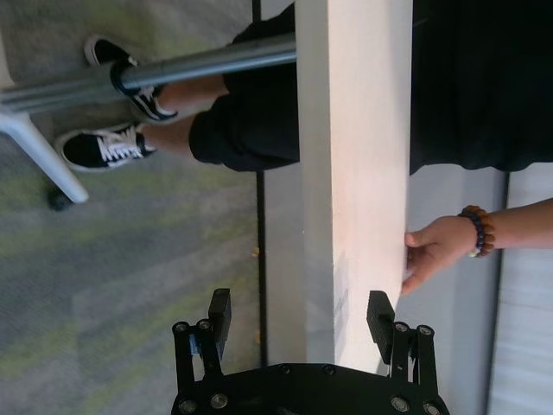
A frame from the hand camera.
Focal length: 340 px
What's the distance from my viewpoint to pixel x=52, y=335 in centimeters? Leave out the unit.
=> 82.2
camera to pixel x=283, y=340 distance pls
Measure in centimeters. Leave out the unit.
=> 167.3
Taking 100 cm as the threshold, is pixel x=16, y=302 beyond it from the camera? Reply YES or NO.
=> NO
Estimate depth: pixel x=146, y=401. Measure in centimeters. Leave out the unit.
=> 109.2
